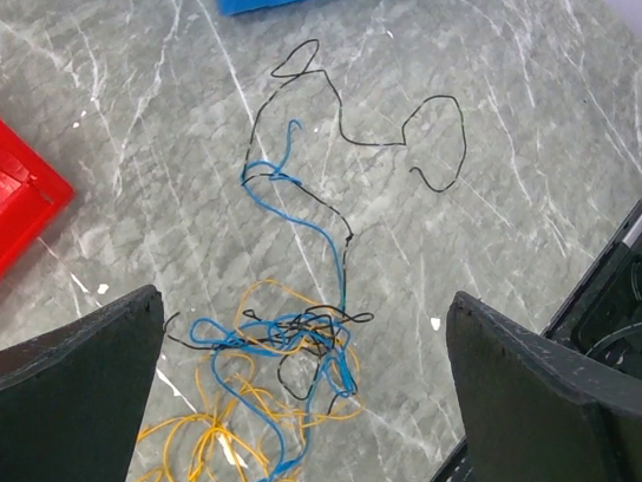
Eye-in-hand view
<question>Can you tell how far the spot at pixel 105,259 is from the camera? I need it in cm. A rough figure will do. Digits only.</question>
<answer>35</answer>
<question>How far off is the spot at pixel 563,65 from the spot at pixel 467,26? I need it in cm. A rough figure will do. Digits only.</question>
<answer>11</answer>
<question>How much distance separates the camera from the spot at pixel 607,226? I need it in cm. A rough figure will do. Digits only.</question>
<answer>47</answer>
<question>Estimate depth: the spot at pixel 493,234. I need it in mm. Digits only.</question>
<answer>437</answer>
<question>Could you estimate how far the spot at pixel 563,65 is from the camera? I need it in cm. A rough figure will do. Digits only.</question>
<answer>52</answer>
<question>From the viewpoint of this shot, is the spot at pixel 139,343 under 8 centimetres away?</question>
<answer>no</answer>
